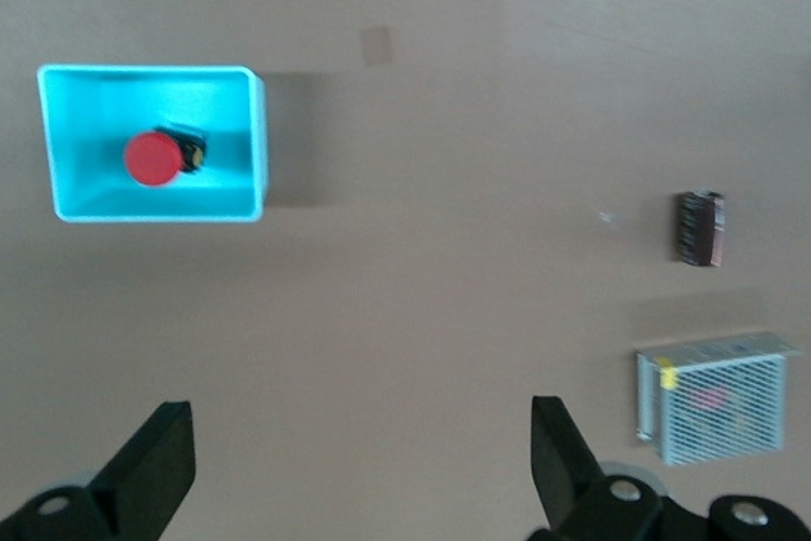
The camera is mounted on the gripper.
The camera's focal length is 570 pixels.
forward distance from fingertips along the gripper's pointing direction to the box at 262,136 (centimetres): 27
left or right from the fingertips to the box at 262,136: left
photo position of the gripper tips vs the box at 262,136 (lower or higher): lower
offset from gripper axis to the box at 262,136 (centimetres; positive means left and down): +9, -8
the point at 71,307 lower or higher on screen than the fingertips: higher
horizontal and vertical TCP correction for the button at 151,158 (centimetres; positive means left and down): +16, -7
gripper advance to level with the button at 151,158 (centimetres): 23
